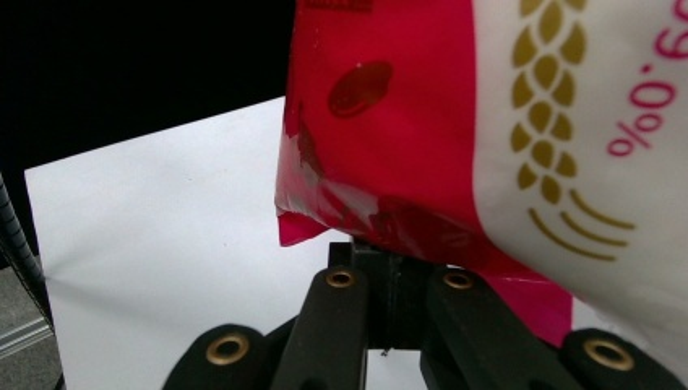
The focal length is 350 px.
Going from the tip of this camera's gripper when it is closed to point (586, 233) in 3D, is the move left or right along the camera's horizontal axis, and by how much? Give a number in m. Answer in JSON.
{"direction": "right", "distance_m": 0.028}

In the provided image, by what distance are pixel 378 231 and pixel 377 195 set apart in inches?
0.49

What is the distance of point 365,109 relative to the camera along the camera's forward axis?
65 mm

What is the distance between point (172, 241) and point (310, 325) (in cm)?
22.1

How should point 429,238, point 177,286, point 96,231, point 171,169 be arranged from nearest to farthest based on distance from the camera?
point 429,238 < point 177,286 < point 96,231 < point 171,169

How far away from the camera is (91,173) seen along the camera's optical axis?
328 millimetres

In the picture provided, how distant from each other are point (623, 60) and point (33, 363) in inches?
50.23

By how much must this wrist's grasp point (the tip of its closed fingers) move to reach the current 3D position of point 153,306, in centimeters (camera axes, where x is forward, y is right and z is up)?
(9.3, -12.0, -5.6)

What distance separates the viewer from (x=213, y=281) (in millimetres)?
218

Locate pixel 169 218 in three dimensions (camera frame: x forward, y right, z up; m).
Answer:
(0.269, -0.133, -0.017)

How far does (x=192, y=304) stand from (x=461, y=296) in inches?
7.11

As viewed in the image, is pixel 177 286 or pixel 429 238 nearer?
pixel 429 238

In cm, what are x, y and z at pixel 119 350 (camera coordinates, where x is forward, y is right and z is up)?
(18.4, -11.8, -8.1)

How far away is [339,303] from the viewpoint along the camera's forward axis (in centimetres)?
6.8

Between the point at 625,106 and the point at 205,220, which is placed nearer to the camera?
the point at 625,106

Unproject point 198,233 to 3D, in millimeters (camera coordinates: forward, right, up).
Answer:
(254, -104, -27)

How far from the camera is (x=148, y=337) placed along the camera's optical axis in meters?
0.189

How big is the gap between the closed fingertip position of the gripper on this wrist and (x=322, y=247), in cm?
13.1

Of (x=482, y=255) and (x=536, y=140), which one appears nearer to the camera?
(x=536, y=140)

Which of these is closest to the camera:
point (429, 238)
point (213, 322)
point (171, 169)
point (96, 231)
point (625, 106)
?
point (625, 106)

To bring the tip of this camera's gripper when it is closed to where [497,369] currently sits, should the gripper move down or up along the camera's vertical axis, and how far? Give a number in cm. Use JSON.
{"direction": "down", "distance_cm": 1.7}

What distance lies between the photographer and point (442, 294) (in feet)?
0.231

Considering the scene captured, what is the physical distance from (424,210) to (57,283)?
0.839ft

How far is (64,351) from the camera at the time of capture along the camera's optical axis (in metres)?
0.184

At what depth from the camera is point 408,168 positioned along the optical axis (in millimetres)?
64

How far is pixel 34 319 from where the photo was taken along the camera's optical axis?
39.47 inches
